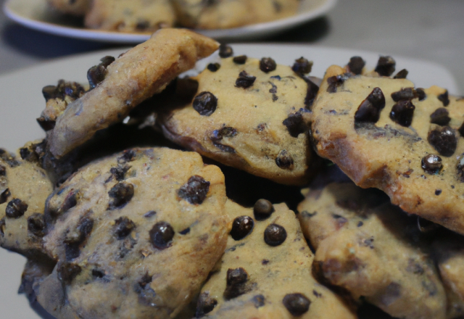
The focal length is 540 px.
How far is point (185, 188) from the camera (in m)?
0.177
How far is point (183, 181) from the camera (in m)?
0.181
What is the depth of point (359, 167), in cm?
17.3
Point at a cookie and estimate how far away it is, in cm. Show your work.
Pixel: (127, 85)
Edge pixels: (48, 143), (198, 34)
Apparent size = √((198 − 48)² + (143 − 34)²) = 185 px
Real size ≈ 6.3 cm
Distance = focal length × real size ÷ apparent size = 540 × 6.3 ÷ 185 = 18.4 cm
